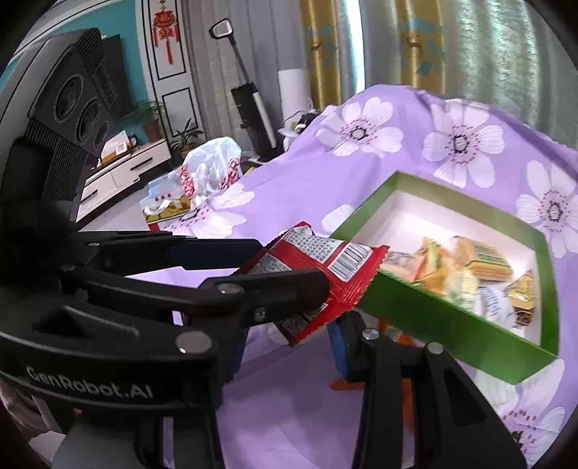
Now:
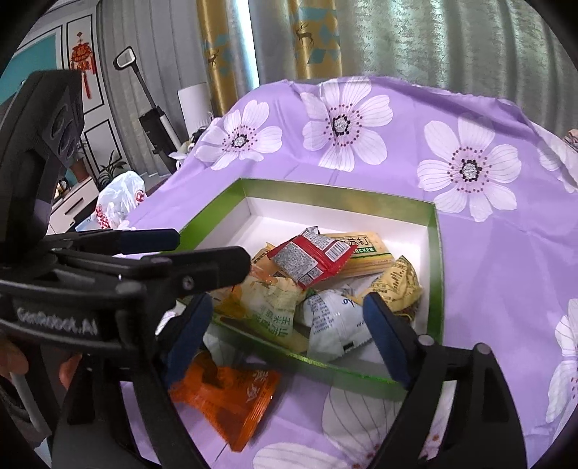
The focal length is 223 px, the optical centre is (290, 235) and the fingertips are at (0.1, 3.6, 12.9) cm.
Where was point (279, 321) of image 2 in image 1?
[466, 301]
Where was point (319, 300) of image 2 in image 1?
[489, 291]
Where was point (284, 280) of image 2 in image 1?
[463, 270]
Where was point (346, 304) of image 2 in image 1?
[505, 297]
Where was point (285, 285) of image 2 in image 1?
[467, 274]
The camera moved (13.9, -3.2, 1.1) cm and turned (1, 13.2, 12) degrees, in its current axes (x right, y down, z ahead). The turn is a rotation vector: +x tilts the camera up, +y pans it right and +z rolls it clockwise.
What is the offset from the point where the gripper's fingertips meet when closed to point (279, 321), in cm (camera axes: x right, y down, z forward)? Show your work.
Same point in image 1: (466, 301)
Lens distortion: too large to triangulate
Depth by eye ≈ 16.6 cm
Right of the camera ≈ -0.8 cm
Down from the camera ≈ 6.7 cm
From the fingertips = (right, down, depth) - fingertips = (-0.8, 6.7, 16.6) - (0.1, 3.6, 12.9) = (-0.9, 3.1, 3.7) cm
Would the fingertips close on that exact spot? no
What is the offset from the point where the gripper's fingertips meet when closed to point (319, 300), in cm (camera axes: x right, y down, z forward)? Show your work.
Same point in image 1: (489, 291)
Lens distortion: too large to triangulate
Depth by eye ≈ 17.2 cm
Right of the camera ≈ 2.4 cm
Down from the camera ≈ 5.2 cm
From the fingertips = (right, down, depth) - fingertips = (2.4, 5.2, 17.2) - (0.1, 3.6, 12.9) = (2.3, 1.6, 4.3) cm
Would the fingertips close on that exact spot? no
